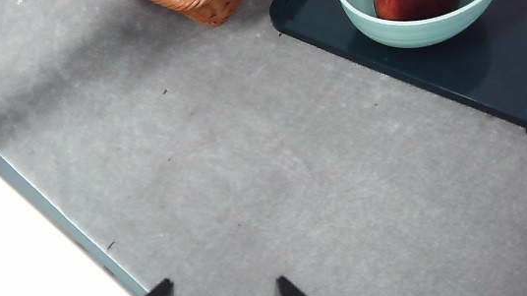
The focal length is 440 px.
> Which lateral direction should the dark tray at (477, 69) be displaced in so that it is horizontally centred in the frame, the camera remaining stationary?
left
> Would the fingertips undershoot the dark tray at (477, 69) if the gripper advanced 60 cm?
no
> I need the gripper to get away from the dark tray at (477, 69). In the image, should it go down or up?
down
